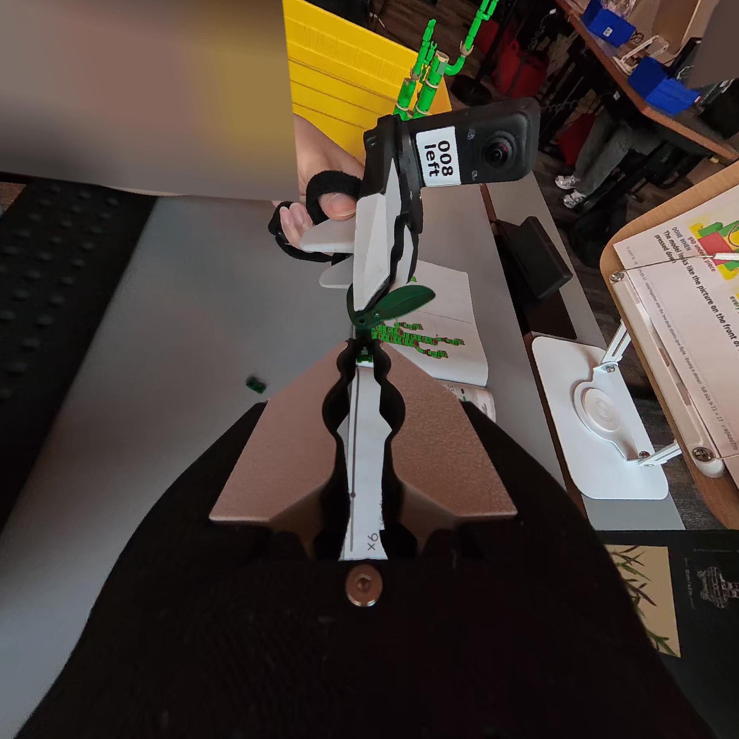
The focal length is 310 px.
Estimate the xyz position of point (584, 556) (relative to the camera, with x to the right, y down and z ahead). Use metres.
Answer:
(0.040, 0.035, 0.058)

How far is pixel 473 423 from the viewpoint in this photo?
8.7 cm

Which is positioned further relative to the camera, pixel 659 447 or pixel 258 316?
pixel 659 447

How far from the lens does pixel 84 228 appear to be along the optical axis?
29.7cm

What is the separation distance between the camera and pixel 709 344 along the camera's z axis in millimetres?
275

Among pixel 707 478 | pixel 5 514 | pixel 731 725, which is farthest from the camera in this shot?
pixel 707 478

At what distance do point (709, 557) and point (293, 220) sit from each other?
36.0cm

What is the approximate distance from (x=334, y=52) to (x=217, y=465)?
0.75 metres

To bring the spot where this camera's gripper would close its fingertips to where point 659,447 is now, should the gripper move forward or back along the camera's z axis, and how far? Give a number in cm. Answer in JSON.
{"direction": "forward", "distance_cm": 135.3}

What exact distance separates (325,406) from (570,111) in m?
3.43

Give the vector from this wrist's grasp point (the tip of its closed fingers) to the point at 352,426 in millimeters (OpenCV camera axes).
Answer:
(-15, 71, 161)

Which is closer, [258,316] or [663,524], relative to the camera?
[258,316]

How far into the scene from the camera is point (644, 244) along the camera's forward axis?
33.5 cm

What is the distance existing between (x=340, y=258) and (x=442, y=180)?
100 mm

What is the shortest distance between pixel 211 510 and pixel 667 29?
9.362ft

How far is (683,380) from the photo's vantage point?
279 millimetres

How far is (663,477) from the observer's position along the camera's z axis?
0.42 metres

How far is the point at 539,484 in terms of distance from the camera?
0.07 metres

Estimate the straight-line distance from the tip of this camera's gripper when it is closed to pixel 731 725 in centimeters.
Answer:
27.2

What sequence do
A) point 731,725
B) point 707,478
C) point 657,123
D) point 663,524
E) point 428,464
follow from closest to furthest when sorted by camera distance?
point 428,464 < point 731,725 < point 707,478 < point 663,524 < point 657,123

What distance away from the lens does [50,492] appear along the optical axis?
0.22m

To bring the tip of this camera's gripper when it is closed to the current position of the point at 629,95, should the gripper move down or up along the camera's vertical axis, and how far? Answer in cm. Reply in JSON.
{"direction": "up", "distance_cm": 137.8}

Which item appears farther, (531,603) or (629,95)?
(629,95)

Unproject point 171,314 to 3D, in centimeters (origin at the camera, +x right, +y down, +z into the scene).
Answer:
(-19.6, -5.4, 30.7)

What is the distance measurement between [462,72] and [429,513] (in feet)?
14.55

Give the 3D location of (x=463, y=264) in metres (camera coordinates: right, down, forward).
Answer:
(0.149, -0.168, 0.494)

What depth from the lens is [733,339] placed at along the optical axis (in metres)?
0.27
